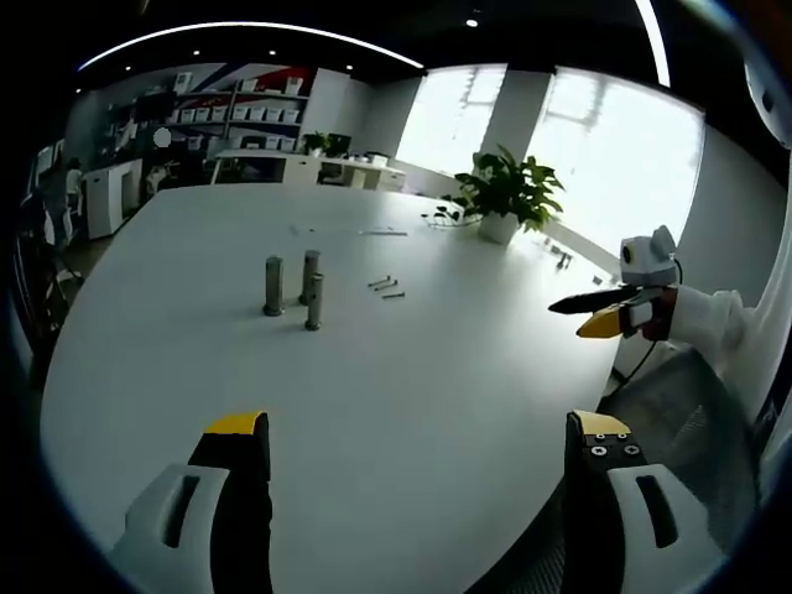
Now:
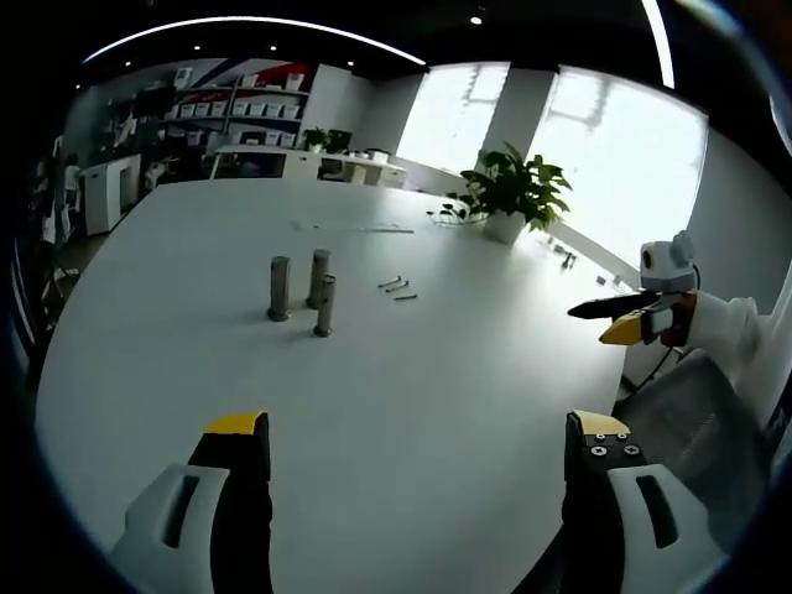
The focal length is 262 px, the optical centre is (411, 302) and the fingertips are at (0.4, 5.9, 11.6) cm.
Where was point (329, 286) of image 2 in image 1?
[317, 283]
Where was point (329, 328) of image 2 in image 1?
[319, 322]
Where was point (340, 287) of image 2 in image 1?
[327, 284]
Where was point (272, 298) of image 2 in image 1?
[267, 296]
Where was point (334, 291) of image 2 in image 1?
[321, 287]
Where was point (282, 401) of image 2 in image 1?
[277, 395]
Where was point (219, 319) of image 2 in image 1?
[218, 316]
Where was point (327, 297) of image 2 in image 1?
[315, 293]
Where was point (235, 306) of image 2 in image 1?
[232, 305]
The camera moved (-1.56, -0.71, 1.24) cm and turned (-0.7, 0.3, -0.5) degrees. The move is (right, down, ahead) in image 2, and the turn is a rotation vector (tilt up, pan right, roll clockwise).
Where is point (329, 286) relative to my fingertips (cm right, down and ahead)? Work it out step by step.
Match in image 1: (317, 283)
Lens distortion: too large to triangulate
Estimated depth ~ 22.3 cm
Right of the camera ~ -7.2 cm
Down from the camera ~ -1.4 cm
Offset = (right, down, depth) - fingertips = (-7.2, -1.4, 22.3) - (0.4, 5.9, 11.6) = (-7.6, -7.3, 10.7) cm
Between the fingers? no
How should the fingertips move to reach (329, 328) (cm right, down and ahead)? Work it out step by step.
Match in image 1: (319, 322)
Lens distortion: too large to triangulate
Estimated depth ~ 25.5 cm
Right of the camera ~ -8.2 cm
Down from the camera ~ 2.6 cm
Offset = (right, down, depth) - fingertips = (-8.2, 2.6, 25.5) - (0.4, 5.9, 11.6) = (-8.6, -3.3, 13.9) cm
Between the fingers? no
